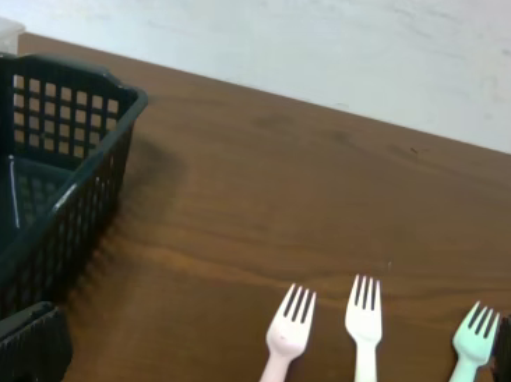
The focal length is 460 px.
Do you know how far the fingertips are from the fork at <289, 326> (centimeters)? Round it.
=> 21 cm
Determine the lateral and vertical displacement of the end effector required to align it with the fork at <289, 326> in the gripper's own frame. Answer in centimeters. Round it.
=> right 1 cm, then down 14 cm
